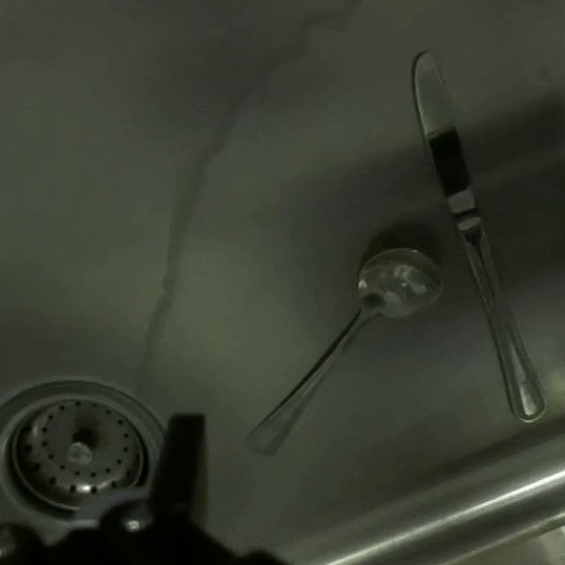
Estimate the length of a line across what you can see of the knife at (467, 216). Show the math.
True size ≈ 21.4 cm
Edges: (417, 56), (532, 422)
Size in pixels = √((532 - 417)² + (422 - 56)²) = 384 px
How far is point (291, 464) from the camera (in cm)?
45.6
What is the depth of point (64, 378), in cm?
42.3
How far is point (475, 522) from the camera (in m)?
0.445
